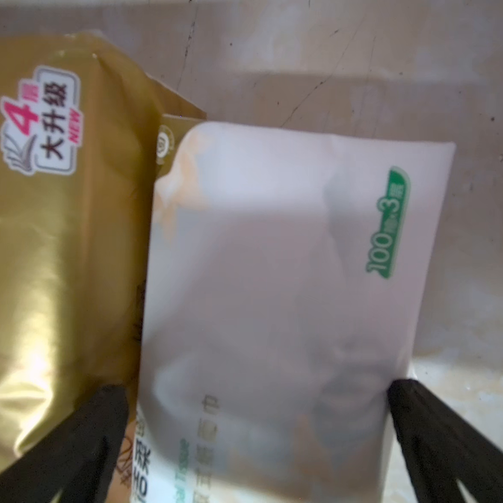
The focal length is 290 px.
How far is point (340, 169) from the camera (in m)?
0.080
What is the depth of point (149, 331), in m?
0.099
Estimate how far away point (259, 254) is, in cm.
8.8
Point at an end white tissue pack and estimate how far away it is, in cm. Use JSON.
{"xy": [294, 226], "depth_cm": 8.5}
